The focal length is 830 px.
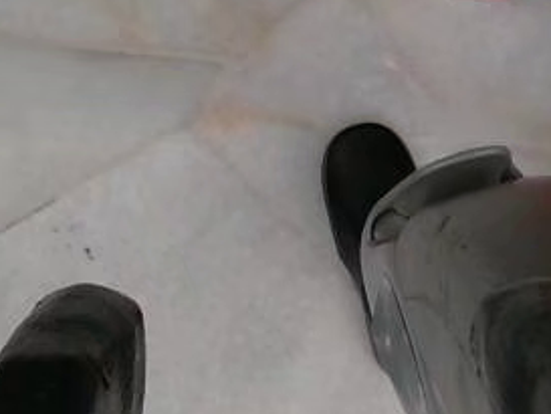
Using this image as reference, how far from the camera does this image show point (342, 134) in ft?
2.03

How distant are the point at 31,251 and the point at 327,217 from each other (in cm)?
23.2

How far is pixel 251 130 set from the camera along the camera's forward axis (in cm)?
62.5

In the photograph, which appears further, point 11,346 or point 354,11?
point 354,11

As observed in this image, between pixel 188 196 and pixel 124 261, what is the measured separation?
0.07 metres

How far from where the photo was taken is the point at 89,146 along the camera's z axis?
628 millimetres

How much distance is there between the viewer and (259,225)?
2.069ft

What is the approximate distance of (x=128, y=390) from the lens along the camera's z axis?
0.09 meters

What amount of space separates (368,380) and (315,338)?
53 millimetres

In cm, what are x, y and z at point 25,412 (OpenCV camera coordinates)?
(-2.1, 1.7, 6.6)

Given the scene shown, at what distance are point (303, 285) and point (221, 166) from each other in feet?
0.36

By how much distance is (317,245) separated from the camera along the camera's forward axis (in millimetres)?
630

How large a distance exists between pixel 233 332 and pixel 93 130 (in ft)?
0.62

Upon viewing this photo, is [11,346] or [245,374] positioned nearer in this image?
[11,346]

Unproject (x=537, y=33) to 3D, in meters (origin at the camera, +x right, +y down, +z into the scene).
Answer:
(0.192, -0.126, 0.615)

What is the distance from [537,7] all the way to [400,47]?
0.338 feet

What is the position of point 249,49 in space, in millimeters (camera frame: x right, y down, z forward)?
(-20, -116, 620)

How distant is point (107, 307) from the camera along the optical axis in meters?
0.09

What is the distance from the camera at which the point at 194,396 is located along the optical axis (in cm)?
64.2

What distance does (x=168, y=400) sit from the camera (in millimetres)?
643
